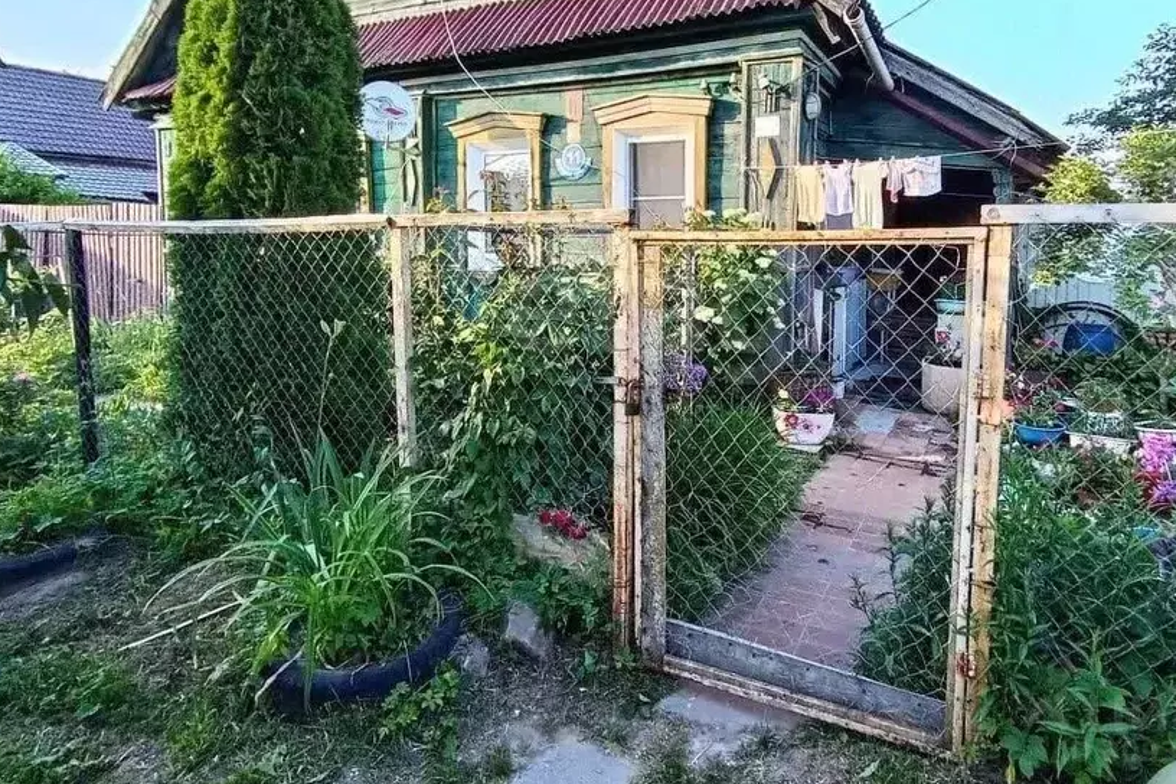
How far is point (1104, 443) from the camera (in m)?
2.367
